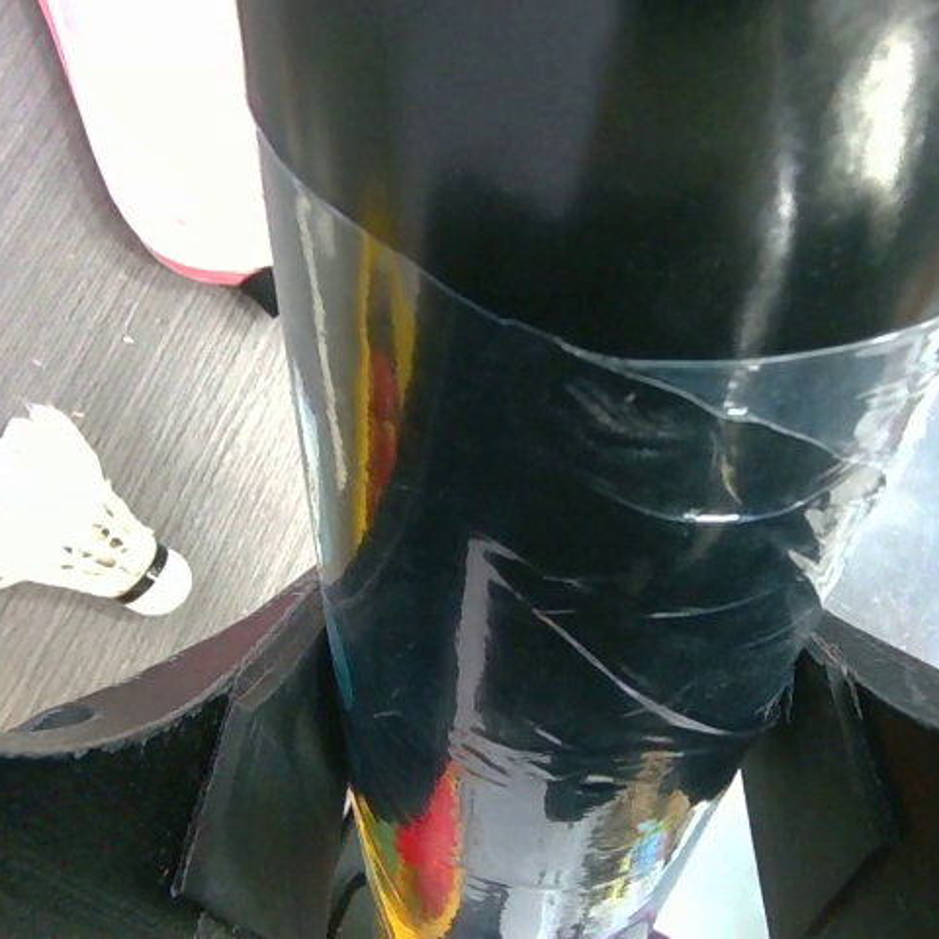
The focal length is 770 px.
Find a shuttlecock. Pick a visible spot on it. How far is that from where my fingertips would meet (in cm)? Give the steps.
Where the fingertips would meet: pixel (546, 568), depth ≈ 14.9 cm
Shuttlecock: pixel (63, 521), depth ≈ 25.8 cm
Ahead = object depth − fingertip depth = 25.8 − 14.9 = 10.9 cm
Right of the fingertips ≈ -16.6 cm
Down from the fingertips ≈ -0.2 cm
Distance = √(ahead² + right² + down²) = √(10.9² + (-16.6)² + (-0.2)²) = 19.9 cm
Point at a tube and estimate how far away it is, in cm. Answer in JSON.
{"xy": [621, 294], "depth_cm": 5.3}
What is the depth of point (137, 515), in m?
0.304
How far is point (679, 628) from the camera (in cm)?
7.5
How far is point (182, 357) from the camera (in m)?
0.312
